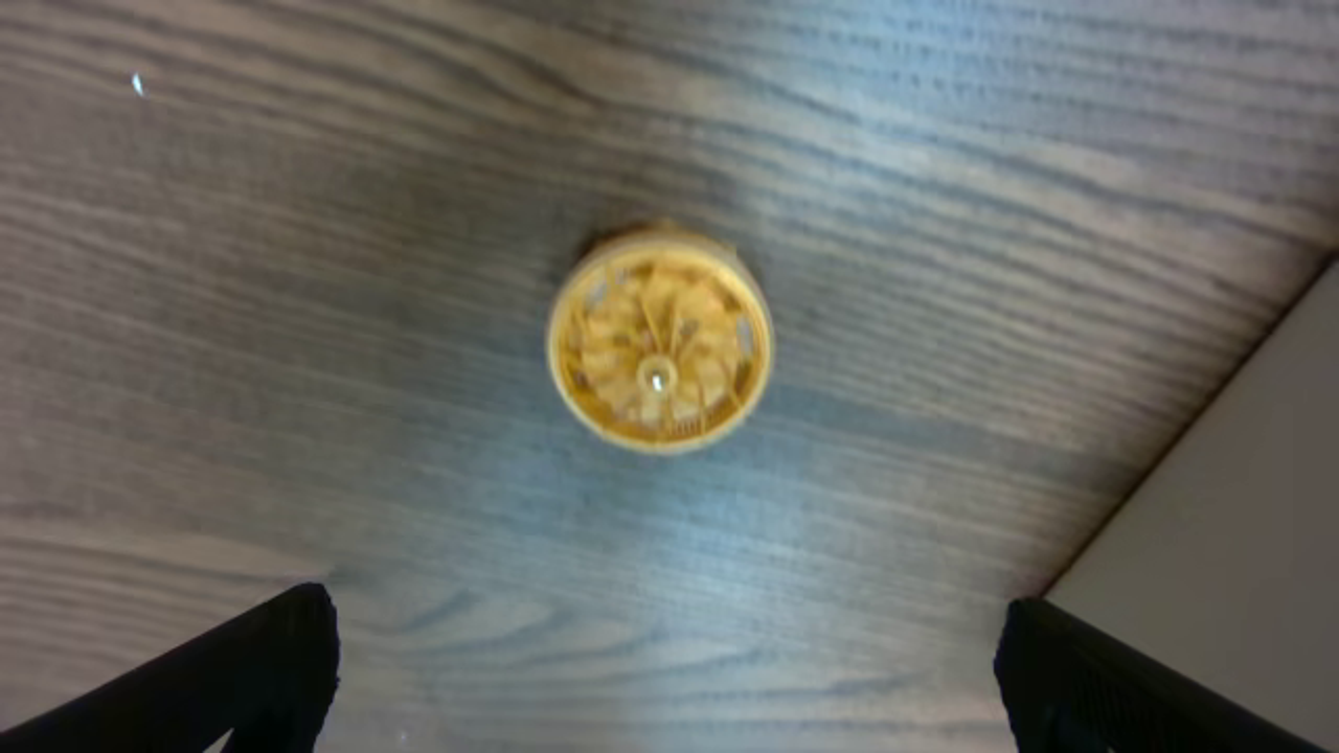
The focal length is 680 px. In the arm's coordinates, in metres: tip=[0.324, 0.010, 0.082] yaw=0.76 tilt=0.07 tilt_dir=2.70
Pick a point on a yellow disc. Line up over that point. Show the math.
Yellow disc: pixel (662, 321)
Going straight down, the gripper lands at: (675, 411)
Offset right in the picture ≈ -0.003 m
Offset up in the picture ≈ 0.022 m
Picture right, in the arm's axes = (cos(yaw), sin(yaw)) = (cos(0.76), sin(0.76)) = (0.725, 0.689)
Picture up, in the arm's axes = (-sin(yaw), cos(yaw)) = (-0.689, 0.725)
Move = offset right * picture right + offset up * picture up = -0.003 * (0.725, 0.689) + 0.022 * (-0.689, 0.725) = (-0.017, 0.014) m
Goal = tip + move = (0.324, 0.010) + (-0.017, 0.014) = (0.307, 0.024) m
Distance to move = sqrt((-0.017)^2 + 0.014^2) = 0.022 m
Lined up already (within 0.02 m)? 0.022 >= 0.02, so no
